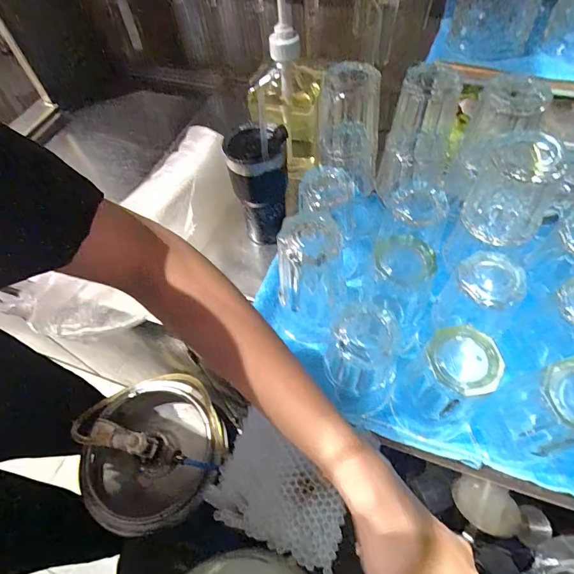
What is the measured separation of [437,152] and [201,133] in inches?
13.38

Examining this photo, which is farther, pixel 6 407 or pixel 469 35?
pixel 6 407

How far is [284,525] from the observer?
0.339 meters

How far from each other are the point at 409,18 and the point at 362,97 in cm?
25.8

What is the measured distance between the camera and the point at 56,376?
0.713 metres

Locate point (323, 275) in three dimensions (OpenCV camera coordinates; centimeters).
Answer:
(4.1, -1.3, 44.5)

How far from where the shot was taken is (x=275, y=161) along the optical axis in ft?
1.492

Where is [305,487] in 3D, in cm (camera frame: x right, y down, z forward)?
(1.6, 18.2, 35.4)

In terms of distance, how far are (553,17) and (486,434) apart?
45.1cm

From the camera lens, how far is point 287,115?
2.055ft

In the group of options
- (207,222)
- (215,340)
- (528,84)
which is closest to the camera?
(215,340)

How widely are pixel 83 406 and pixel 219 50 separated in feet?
2.549

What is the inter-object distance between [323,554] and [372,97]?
454 mm

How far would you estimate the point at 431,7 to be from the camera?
0.594 metres

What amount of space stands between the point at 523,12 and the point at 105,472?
0.893 metres

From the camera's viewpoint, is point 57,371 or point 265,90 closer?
point 265,90

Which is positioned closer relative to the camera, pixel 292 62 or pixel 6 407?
pixel 292 62

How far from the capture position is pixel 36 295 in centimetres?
47.8

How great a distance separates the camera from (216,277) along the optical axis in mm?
275

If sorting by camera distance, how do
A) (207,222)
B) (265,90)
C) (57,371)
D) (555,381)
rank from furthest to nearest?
(57,371) > (207,222) > (265,90) > (555,381)

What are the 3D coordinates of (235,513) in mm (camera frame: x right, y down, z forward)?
(-46, 200, 346)

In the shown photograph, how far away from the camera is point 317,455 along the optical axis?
0.234 meters

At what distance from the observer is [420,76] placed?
0.406m
